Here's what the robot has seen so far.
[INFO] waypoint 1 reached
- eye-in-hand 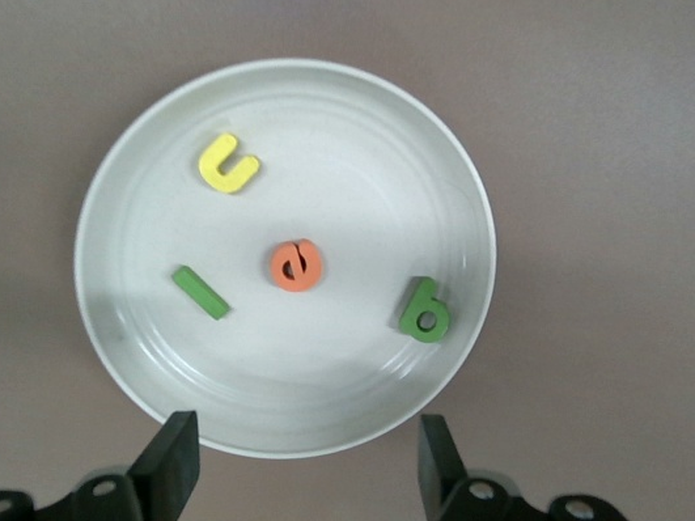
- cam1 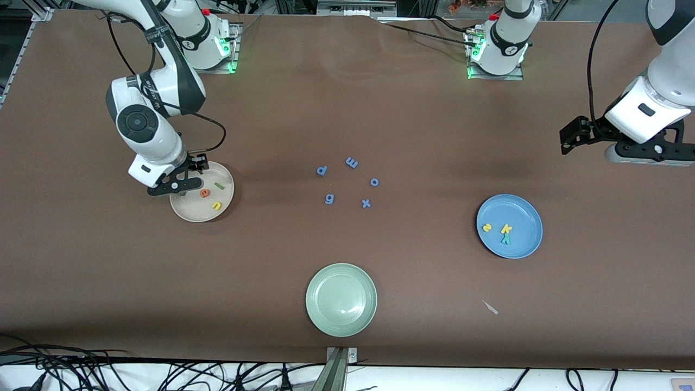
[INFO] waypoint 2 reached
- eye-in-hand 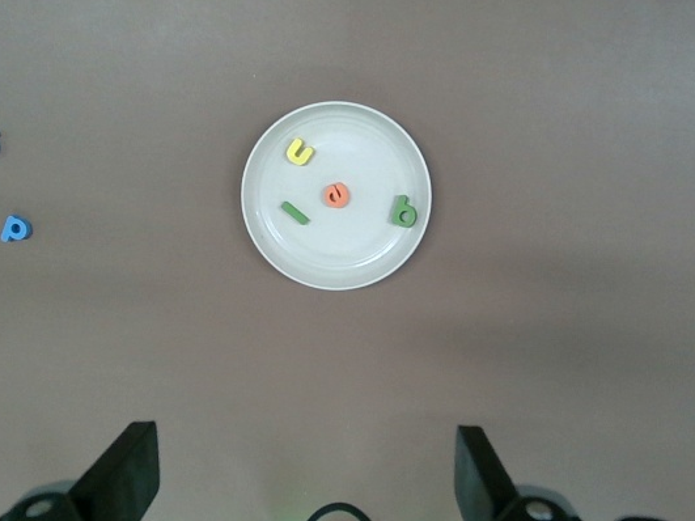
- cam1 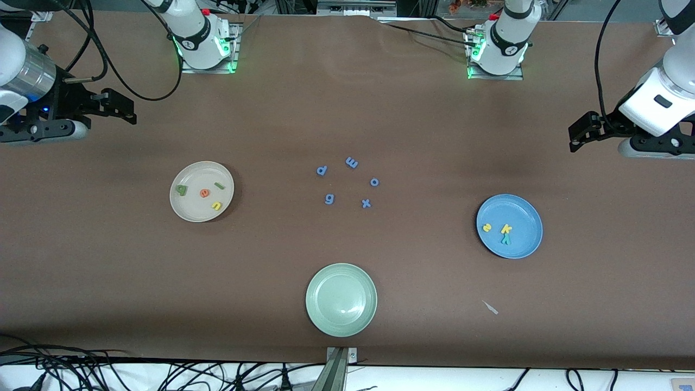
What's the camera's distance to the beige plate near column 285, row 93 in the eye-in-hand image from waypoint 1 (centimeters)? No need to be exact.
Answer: 23
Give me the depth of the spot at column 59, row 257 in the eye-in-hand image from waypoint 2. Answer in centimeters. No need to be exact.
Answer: 59
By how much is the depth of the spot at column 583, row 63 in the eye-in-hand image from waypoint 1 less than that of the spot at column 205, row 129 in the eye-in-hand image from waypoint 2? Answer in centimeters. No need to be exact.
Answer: 28
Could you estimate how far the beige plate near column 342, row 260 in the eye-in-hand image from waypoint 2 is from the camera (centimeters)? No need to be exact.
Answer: 57
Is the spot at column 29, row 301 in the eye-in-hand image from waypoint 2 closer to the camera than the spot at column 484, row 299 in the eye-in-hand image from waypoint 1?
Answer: No
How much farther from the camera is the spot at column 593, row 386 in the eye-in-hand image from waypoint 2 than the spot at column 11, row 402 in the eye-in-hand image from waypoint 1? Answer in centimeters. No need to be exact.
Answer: 34
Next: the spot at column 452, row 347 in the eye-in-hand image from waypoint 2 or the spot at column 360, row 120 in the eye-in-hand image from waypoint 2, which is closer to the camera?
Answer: spot at column 360, row 120 in the eye-in-hand image from waypoint 2
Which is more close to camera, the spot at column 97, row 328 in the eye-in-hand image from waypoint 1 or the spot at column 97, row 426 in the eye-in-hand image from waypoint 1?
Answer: spot at column 97, row 328 in the eye-in-hand image from waypoint 1
